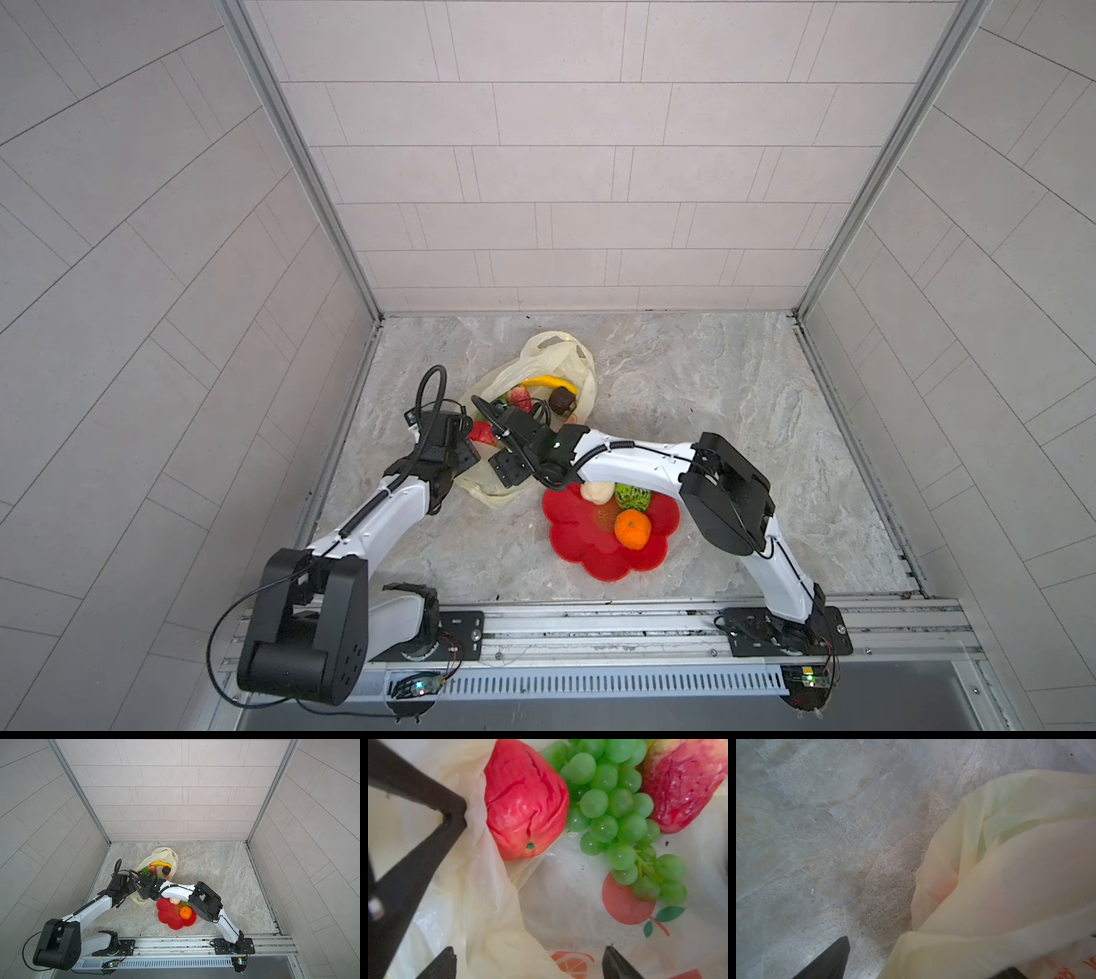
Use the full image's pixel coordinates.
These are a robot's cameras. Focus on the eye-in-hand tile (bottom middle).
Relative to the gripper's current aim, how far over and up or down is the red fruit @ (x=523, y=797) in cm? 0 centimetres left / 7 centimetres up
What is the two-direction offset between the gripper axis and the strawberry @ (x=686, y=779) in cm? 11 centimetres right / 7 centimetres up
how far ahead along the gripper direction is the red fruit @ (x=523, y=797)
Report lengths in cm. 4 centimetres
